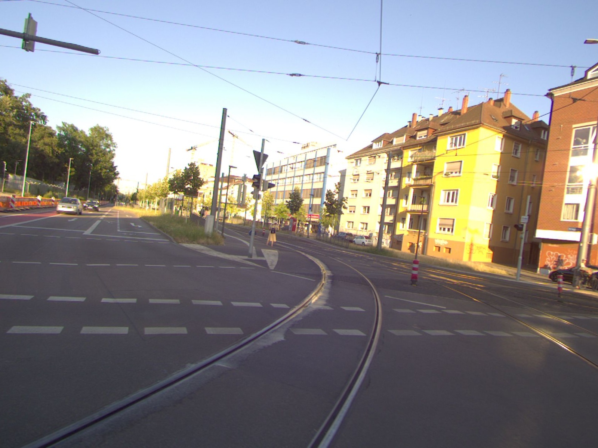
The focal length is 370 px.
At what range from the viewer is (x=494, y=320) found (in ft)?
26.2

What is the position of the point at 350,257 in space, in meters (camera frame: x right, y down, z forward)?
(2.95, 1.90, 21.32)

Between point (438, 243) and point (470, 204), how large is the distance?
5903mm

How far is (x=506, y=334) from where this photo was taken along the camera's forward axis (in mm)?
6683

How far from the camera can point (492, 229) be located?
1708 inches

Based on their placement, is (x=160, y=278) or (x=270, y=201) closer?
(x=160, y=278)

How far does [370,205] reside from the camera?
62263 mm

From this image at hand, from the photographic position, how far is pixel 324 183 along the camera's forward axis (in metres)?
76.6

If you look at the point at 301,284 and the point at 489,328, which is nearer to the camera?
the point at 489,328

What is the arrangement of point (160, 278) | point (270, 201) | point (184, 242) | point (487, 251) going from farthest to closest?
point (270, 201)
point (487, 251)
point (184, 242)
point (160, 278)

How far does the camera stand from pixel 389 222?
59.1 metres

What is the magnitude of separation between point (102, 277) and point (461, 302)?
8.62 meters

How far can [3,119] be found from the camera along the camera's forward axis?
7436 centimetres

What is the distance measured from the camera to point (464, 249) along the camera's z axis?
4154cm

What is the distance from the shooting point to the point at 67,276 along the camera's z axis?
7252 mm

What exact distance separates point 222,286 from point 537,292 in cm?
1362

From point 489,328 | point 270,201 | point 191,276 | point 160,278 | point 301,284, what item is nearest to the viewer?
point 489,328

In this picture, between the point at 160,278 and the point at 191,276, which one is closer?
the point at 160,278

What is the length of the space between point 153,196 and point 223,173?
151 ft

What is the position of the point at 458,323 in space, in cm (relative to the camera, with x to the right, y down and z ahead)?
(303, 183, 699)

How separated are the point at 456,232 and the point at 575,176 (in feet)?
41.5

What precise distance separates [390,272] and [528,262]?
39268 millimetres

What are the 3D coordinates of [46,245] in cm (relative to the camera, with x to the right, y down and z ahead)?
(-780, 65, 1132)
